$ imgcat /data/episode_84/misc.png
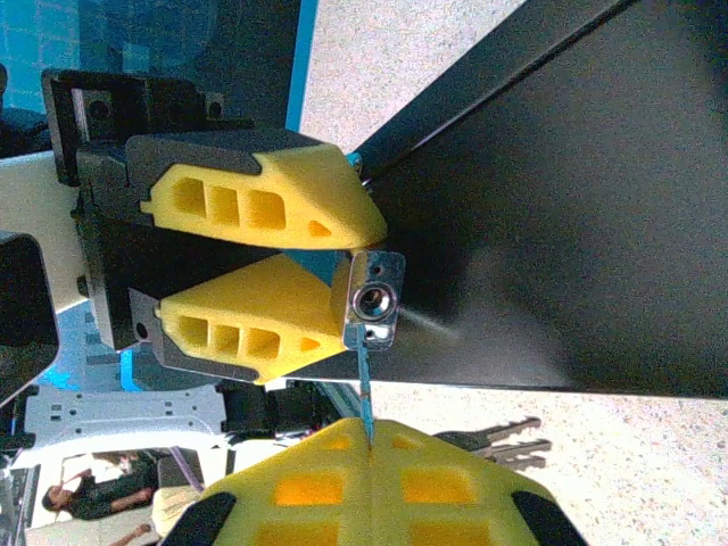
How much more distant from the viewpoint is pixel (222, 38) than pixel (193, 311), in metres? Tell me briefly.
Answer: It's 0.544 metres farther away.
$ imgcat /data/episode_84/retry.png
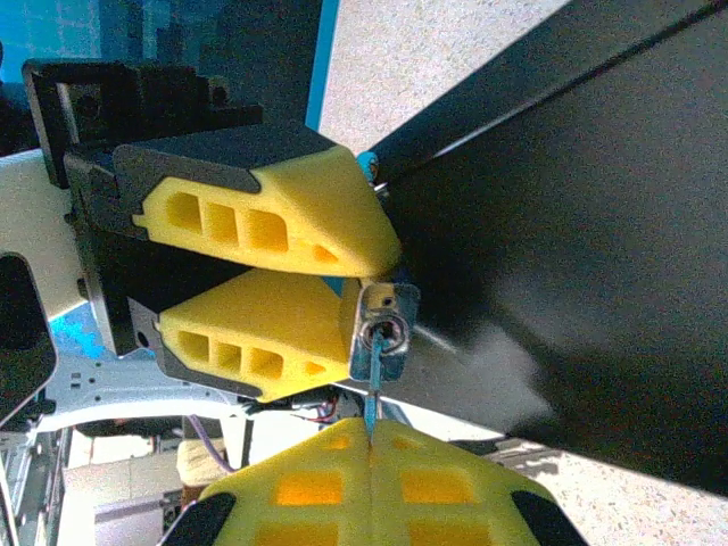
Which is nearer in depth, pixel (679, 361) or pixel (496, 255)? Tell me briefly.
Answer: That would be pixel (679, 361).
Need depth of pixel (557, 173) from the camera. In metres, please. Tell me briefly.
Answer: Its depth is about 0.084 metres.
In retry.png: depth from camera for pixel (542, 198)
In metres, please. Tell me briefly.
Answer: Looks like 0.089 metres.
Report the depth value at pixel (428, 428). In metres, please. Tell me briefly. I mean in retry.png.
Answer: 0.428 metres.
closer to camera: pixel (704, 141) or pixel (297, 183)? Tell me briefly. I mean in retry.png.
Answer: The nearer one is pixel (704, 141).
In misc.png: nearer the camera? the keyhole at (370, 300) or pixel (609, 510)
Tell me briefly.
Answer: That would be the keyhole at (370, 300).
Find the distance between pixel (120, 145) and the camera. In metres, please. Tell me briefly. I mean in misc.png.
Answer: Roughly 0.136 metres from the viewpoint.
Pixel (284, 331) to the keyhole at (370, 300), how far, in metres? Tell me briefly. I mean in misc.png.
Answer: My estimate is 0.030 metres.
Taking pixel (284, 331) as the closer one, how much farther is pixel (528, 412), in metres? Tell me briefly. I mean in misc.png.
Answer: Just about 0.181 metres.
